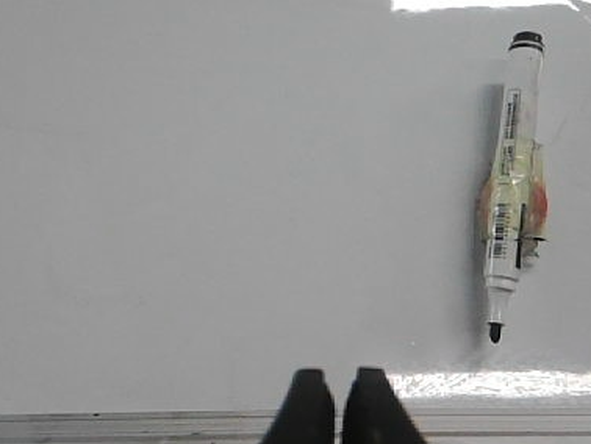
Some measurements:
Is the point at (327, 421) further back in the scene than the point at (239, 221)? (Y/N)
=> N.
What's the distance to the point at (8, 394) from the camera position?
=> Roughly 0.331 meters.
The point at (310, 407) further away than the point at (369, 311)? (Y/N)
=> N.
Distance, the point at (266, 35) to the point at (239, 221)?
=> Roughly 0.094 meters.
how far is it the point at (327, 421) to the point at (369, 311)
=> Roughly 0.239 meters.
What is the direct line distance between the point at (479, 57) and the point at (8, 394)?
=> Roughly 0.257 meters.
